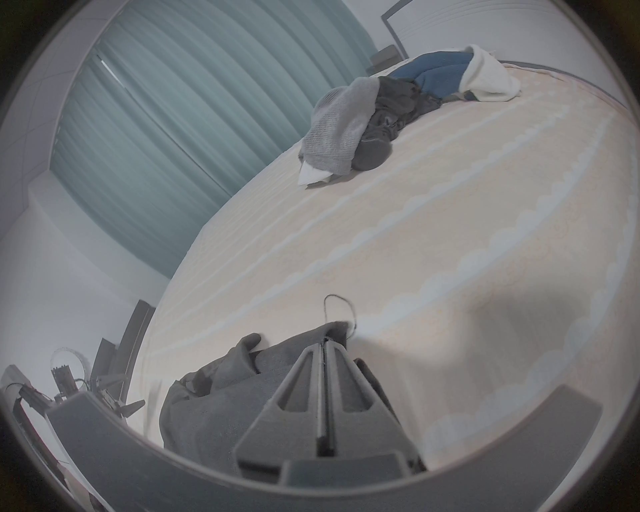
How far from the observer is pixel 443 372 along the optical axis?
0.218 feet

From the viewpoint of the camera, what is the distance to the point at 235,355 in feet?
0.415

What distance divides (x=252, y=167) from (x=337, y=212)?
140.8 centimetres

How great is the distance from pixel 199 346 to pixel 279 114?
147.0 centimetres

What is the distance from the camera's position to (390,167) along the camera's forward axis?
0.200 meters

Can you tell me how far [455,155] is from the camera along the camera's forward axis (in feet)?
0.473

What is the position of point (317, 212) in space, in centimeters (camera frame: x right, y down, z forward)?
(-0.2, -6.1, 23.5)

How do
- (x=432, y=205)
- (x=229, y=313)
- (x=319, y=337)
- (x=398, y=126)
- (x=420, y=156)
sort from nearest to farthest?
(x=319, y=337)
(x=432, y=205)
(x=420, y=156)
(x=229, y=313)
(x=398, y=126)

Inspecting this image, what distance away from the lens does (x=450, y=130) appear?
0.568ft

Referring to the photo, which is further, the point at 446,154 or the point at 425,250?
the point at 446,154

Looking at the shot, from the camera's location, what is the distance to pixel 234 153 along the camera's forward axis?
118.2 centimetres

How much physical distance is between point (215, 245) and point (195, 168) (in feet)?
3.996

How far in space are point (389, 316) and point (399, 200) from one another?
11.3 cm

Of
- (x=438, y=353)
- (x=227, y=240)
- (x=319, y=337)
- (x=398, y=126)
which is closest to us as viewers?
(x=438, y=353)

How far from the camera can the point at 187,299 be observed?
0.392 metres

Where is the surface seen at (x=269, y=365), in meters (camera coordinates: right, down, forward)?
(-0.037, 0.080, 0.112)

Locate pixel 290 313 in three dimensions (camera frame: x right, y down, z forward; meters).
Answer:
(-0.027, 0.053, 0.153)

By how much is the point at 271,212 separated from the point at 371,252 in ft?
0.884

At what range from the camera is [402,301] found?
0.104 metres

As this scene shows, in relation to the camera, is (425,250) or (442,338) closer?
(442,338)

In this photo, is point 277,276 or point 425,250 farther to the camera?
point 277,276

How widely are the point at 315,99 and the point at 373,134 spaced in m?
1.284

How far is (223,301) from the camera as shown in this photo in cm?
24.9
